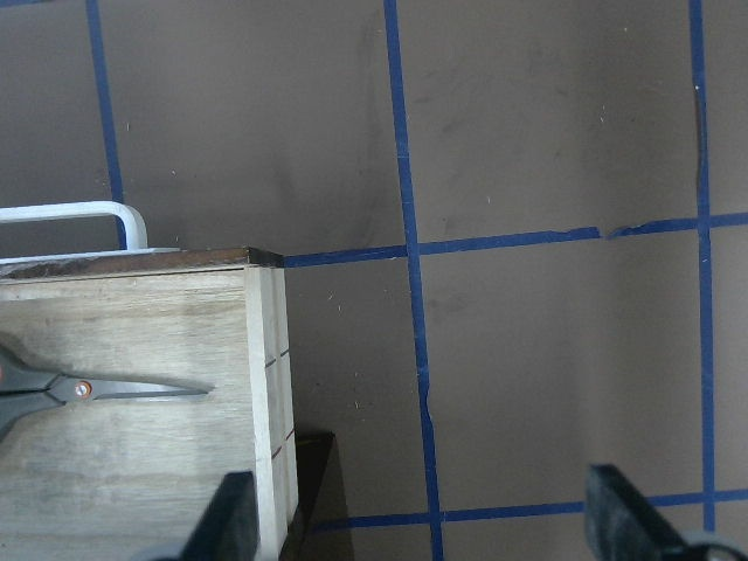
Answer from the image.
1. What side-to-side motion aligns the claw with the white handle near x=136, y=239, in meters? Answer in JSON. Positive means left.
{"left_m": 0.15}
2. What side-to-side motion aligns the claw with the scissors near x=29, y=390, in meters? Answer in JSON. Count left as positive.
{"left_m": 0.24}
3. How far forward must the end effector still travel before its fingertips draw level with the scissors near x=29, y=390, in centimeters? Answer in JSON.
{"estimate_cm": 18}
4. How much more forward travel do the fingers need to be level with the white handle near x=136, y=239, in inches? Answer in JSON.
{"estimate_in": 6}
